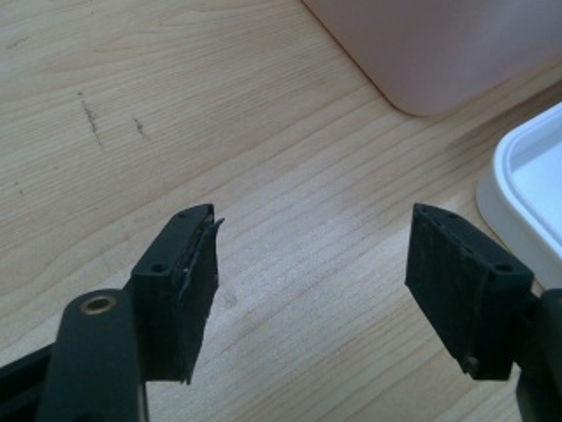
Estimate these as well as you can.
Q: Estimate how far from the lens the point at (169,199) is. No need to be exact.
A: 18 centimetres.
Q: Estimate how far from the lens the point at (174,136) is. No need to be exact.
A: 19 centimetres.
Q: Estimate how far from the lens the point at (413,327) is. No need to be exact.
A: 16 centimetres.
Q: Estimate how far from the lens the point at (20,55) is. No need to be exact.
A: 21 centimetres.
